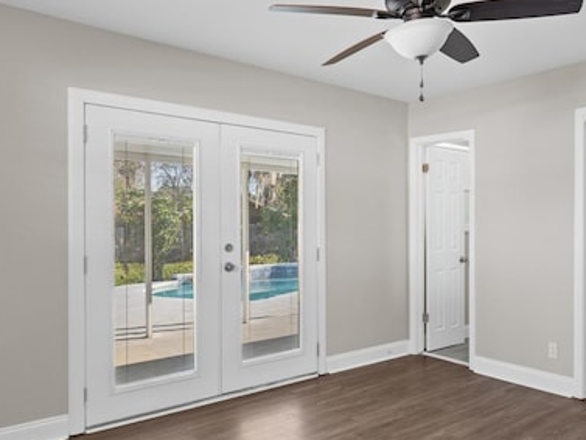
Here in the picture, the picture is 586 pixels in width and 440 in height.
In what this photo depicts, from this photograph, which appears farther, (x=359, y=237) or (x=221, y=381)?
(x=359, y=237)

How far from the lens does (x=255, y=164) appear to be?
13.8 ft

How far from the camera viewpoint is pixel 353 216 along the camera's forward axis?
4.80m

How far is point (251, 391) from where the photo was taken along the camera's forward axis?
4.11 metres

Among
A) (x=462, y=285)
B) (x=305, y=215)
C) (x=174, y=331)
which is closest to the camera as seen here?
(x=174, y=331)

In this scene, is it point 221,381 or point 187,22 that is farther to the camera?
point 221,381

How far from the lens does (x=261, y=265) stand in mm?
4236

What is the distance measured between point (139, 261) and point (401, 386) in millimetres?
2265

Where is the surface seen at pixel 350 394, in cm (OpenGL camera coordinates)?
(46, -137, -399)

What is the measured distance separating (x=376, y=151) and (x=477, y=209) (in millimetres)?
1124

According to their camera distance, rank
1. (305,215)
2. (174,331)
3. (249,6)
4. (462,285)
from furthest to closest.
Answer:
(462,285) > (305,215) > (174,331) > (249,6)

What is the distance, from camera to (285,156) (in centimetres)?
439

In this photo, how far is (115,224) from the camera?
3591 millimetres

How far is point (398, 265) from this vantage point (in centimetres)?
514

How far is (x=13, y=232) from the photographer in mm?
3239

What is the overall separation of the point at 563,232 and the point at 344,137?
2.07m

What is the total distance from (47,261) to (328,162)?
7.72ft

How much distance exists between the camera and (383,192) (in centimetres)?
502

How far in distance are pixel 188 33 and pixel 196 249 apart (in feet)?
4.88

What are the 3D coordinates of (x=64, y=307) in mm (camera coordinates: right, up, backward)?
(-1402, -546, -3391)

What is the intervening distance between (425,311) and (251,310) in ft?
6.51

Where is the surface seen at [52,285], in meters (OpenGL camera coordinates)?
(-1.46, -0.40, -3.35)

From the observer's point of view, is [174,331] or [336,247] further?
[336,247]
